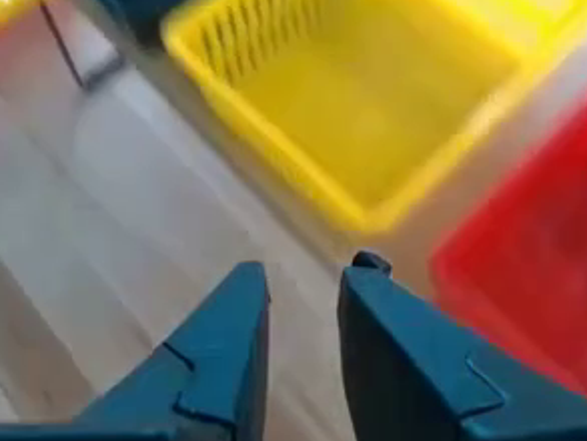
- does the camera sit more than 30 cm from the point at (x=279, y=313)
Yes or no?
- yes
- does the camera sit more than 20 cm from the point at (x=403, y=297)
Yes or no?
- no
- does the camera sit more than 90 cm from the point at (x=137, y=321)
Yes or no?
- no
- does the camera sit more than 60 cm from the point at (x=455, y=67)
Yes or no?
- no
